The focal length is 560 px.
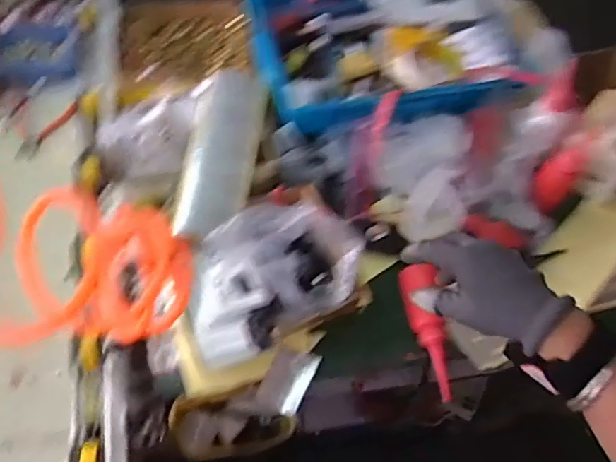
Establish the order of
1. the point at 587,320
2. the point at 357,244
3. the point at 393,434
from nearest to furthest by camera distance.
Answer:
the point at 587,320
the point at 357,244
the point at 393,434

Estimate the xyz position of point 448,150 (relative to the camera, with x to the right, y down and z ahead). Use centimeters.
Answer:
(19.8, -11.1, 82.9)

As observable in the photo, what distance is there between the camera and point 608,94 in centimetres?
88.1

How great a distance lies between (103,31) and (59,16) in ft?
0.61

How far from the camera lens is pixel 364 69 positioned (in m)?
0.84

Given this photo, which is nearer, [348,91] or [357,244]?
[357,244]

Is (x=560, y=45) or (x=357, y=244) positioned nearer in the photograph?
(x=357, y=244)

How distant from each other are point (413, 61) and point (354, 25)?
0.10m

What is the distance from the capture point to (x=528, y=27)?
3.292 ft

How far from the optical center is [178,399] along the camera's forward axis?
0.64 metres

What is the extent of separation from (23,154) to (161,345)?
17.59 inches

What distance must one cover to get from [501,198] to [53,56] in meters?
0.81

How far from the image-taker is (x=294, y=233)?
0.65 m

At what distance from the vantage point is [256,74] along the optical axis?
2.819ft

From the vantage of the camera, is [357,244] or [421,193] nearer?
[357,244]

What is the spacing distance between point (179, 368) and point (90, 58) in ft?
1.91

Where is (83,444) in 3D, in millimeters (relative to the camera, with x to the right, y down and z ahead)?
(-268, 254, 625)

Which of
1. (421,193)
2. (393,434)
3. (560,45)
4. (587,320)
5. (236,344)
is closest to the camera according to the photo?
(587,320)

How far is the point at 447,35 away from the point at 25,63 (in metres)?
0.69

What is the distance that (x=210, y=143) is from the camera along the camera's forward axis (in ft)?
2.60

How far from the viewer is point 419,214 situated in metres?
0.78

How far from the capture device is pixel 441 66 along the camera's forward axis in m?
0.84

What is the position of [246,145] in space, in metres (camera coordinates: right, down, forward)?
(-0.088, -0.115, 0.774)
